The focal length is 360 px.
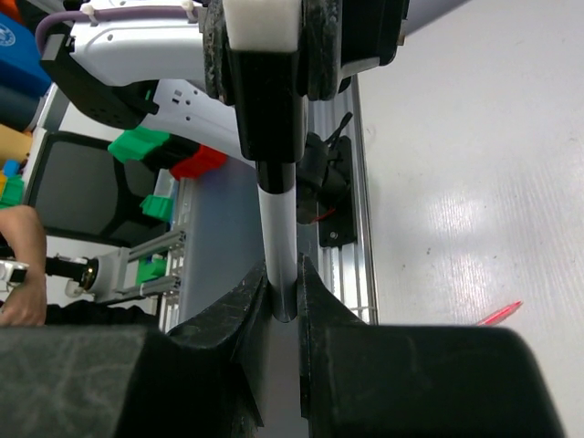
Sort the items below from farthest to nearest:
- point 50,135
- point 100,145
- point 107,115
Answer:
point 100,145
point 50,135
point 107,115

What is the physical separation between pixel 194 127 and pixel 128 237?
1.174 meters

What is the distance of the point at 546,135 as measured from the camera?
43.7 cm

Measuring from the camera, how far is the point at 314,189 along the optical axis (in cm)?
51.9

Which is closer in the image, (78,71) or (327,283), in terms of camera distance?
(78,71)

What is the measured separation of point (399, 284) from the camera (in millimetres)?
507

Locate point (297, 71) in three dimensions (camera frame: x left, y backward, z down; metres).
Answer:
(0.000, -0.061, -0.025)

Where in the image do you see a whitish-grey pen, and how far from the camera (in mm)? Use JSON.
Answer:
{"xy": [279, 227], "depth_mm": 96}

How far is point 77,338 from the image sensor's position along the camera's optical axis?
34 millimetres

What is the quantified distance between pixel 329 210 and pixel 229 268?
28.2cm

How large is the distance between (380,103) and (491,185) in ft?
0.825

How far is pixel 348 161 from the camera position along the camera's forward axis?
2.029ft

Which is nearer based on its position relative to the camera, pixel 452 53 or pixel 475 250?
pixel 475 250

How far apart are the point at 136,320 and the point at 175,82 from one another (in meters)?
0.813

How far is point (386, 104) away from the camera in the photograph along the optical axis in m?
0.618

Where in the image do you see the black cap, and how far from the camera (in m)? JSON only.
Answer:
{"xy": [267, 100], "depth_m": 0.065}

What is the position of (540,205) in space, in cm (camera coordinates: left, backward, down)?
(-28.5, -42.0, -1.3)

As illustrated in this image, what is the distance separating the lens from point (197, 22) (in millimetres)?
273

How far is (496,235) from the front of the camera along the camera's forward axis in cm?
44.1
